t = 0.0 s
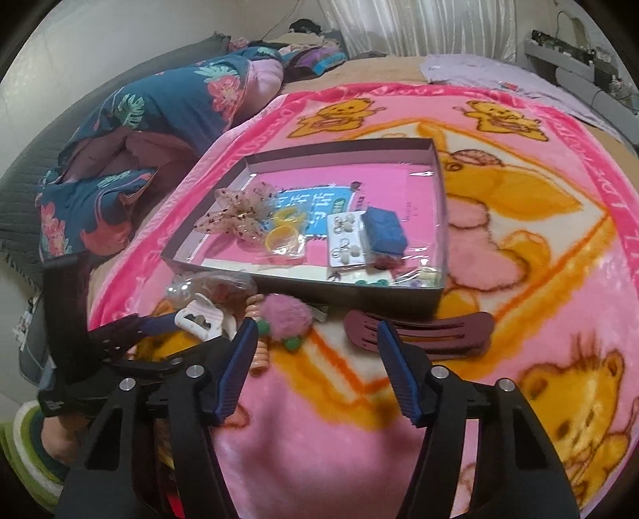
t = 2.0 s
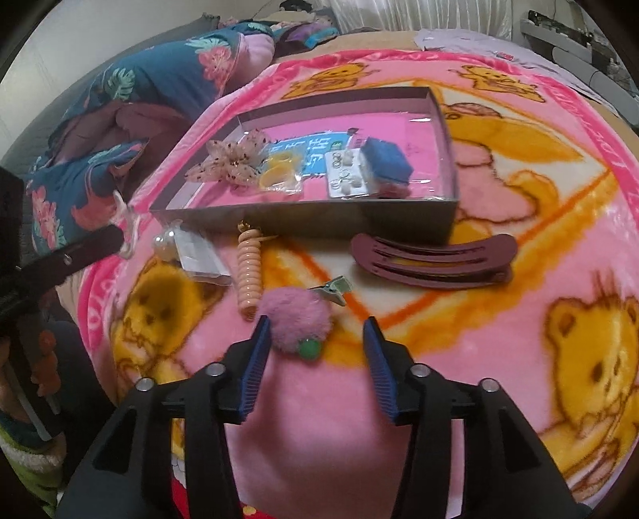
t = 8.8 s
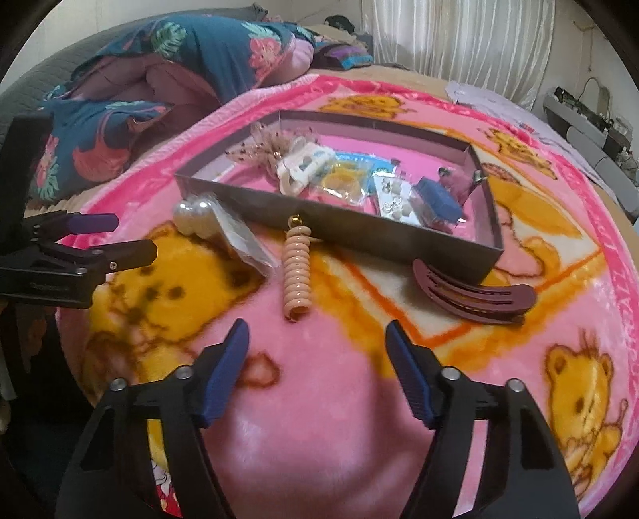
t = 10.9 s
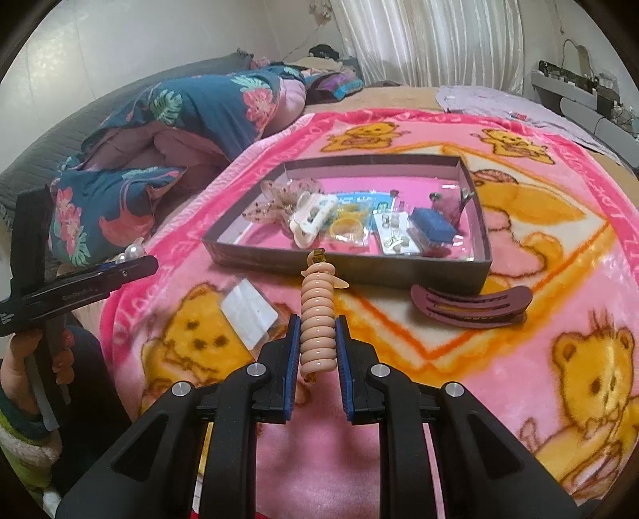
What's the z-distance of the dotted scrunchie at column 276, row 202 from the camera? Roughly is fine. approximately 31 cm
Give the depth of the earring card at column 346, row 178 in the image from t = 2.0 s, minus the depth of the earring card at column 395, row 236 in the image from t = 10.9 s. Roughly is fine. -4 cm
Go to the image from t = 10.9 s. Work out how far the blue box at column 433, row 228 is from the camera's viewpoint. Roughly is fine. approximately 20 cm
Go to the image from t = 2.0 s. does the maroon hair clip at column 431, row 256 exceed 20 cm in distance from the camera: no
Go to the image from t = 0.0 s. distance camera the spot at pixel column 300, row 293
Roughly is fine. approximately 19 cm
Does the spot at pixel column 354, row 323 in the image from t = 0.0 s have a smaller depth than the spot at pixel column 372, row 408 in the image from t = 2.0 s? no
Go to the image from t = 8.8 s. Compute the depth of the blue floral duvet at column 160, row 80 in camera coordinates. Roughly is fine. approximately 39 cm
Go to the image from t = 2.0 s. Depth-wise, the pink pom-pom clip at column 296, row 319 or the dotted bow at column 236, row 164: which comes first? the pink pom-pom clip
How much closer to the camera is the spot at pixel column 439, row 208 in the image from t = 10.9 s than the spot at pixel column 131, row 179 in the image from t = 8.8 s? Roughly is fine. 7 cm
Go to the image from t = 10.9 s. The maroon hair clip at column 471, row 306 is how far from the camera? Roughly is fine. approximately 16 cm
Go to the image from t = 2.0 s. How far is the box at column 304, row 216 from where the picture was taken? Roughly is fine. approximately 16 cm
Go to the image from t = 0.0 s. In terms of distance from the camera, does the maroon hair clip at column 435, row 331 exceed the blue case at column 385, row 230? no
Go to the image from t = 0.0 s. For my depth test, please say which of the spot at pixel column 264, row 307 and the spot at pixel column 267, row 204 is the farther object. the spot at pixel column 267, row 204
